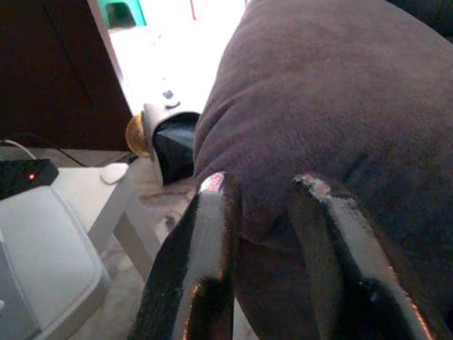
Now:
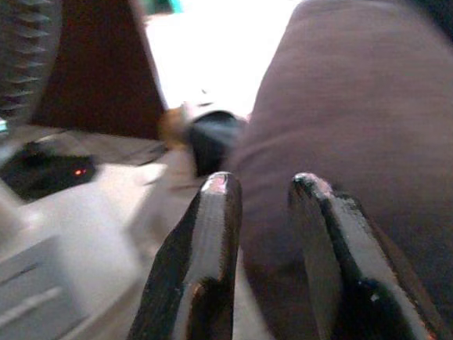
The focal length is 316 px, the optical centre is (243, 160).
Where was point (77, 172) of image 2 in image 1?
[31, 176]
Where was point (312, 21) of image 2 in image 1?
out of view
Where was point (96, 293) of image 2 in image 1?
[54, 300]
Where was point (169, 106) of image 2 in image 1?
[133, 113]
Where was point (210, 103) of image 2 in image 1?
[177, 106]
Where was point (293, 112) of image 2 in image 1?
[260, 67]
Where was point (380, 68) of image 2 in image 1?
[346, 26]
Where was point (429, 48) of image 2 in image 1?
[390, 14]
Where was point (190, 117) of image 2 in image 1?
[156, 120]
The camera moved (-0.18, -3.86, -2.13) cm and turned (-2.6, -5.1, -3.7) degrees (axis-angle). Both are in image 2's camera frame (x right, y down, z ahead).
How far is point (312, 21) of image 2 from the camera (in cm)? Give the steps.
Same point in image 1: out of view, so can't triangulate
Depth ~ 39.0 cm
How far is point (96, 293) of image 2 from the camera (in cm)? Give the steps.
Same point in image 1: (54, 300)
Lens distortion: small
Without the rotation = (54, 300) rotated by (2.6, 5.1, 3.7) degrees = (86, 266)
Shift in y = 266 - 293 = -27 px
Pixels from centre = 266 - 160 = 106 px
Depth = (focal length * move down - pixels from centre * move ahead) / shift = (316 * (-3.86) - 106 * (-2.13)) / (-27) = (-1219.76 - (-225.78)) / (-27) = -993.98 / (-27) = 36.8 cm
